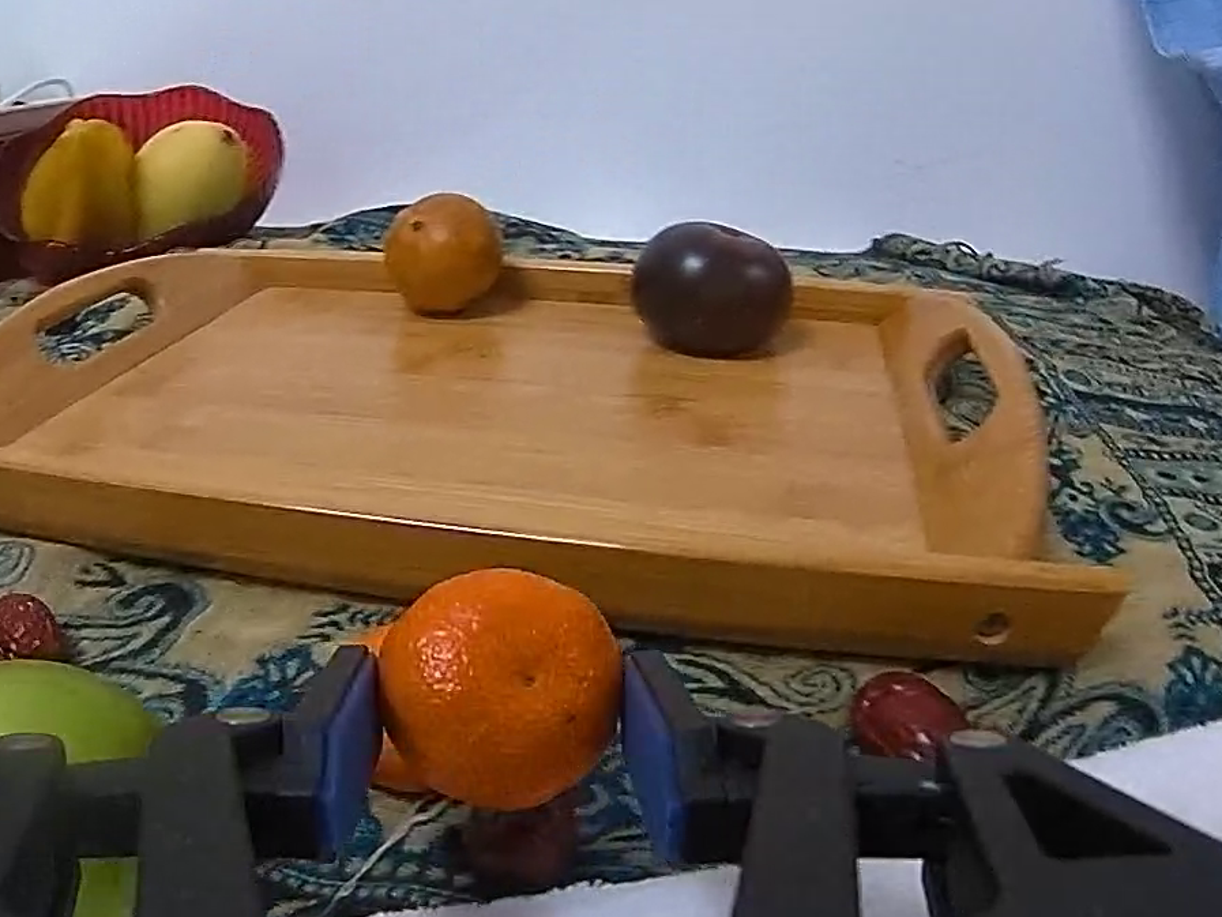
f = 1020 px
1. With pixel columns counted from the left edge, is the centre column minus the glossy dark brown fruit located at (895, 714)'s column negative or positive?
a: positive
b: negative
b
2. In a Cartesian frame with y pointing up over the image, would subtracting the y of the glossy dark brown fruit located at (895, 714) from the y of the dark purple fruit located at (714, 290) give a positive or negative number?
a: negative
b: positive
b
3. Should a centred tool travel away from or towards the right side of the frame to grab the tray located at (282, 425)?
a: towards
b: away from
b
